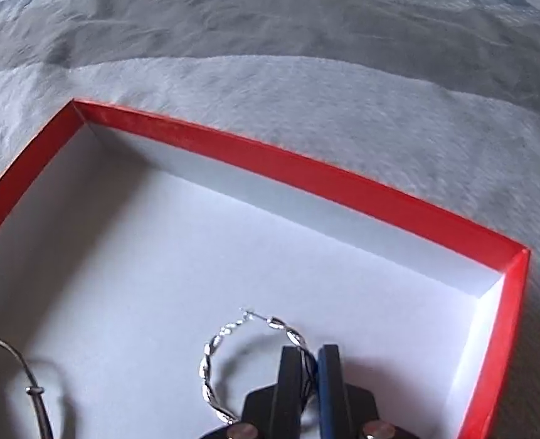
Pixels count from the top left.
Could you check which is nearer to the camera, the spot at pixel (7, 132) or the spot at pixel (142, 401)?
The spot at pixel (142, 401)
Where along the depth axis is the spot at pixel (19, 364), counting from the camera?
About 129 millimetres
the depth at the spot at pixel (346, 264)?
About 138 millimetres
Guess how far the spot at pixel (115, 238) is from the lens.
About 158 millimetres
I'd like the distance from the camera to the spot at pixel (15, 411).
About 118 millimetres
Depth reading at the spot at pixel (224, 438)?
About 72 millimetres
